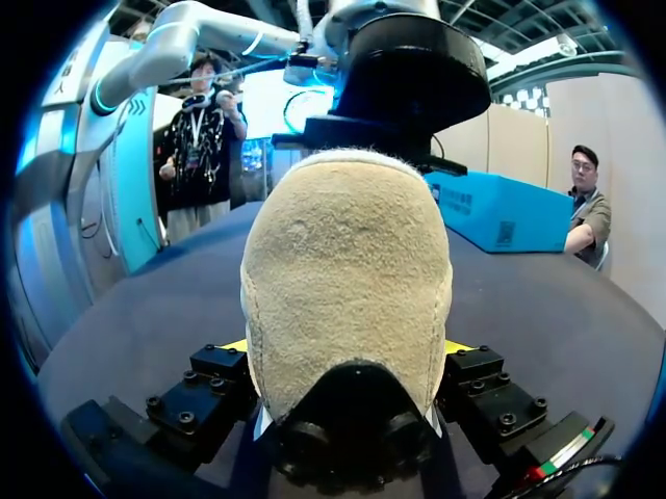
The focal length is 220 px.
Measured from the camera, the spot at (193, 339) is 14.9 cm away.
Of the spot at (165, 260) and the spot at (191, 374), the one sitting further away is the spot at (165, 260).
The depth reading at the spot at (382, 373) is 5.4 cm.
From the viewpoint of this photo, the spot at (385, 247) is 6.1 cm away.
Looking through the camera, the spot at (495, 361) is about 6.5 cm away.
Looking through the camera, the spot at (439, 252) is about 6.7 cm away.
